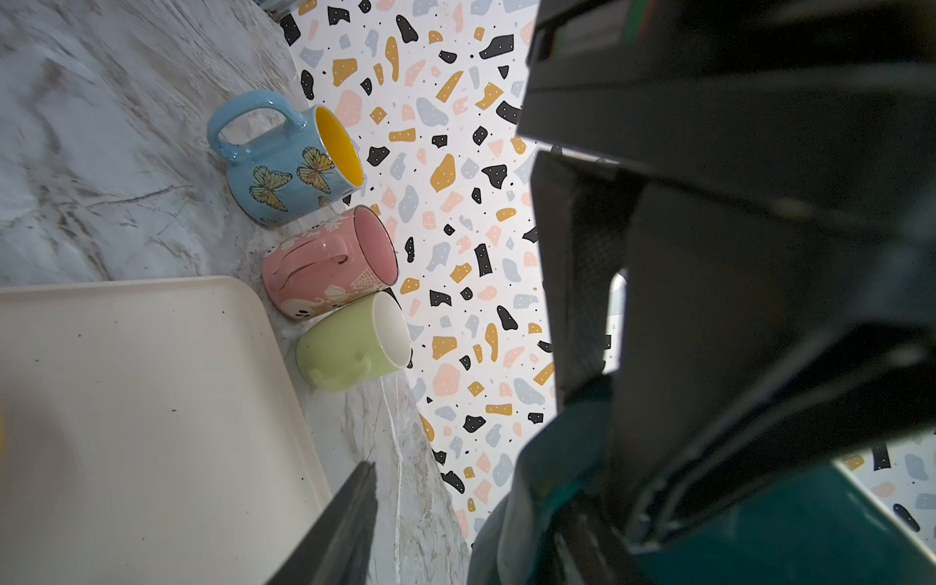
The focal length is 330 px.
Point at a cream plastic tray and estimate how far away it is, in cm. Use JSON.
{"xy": [164, 478], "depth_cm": 20.6}
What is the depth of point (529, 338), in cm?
60.0
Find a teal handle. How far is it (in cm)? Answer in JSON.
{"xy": [255, 100], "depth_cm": 28.2}
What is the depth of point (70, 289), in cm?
18.8
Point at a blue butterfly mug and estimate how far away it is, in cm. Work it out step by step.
Pixel: (294, 169)
Edge pixels: (226, 177), (340, 123)
Apparent size = √((340 - 226)² + (177 - 123)²) = 126 px
Actual size ≈ 12.8 cm
Depth = focal length × actual size / apparent size = 330 × 12.8 / 126 = 33.5 cm
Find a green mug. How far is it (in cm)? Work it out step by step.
Pixel: (356, 346)
Edge pixels: (338, 309), (364, 379)
Apparent size = √((364 - 338)² + (379 - 309)²) = 75 px
Actual size ≈ 7.5 cm
Depth = focal length × actual size / apparent size = 330 × 7.5 / 75 = 33.0 cm
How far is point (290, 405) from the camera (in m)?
0.312
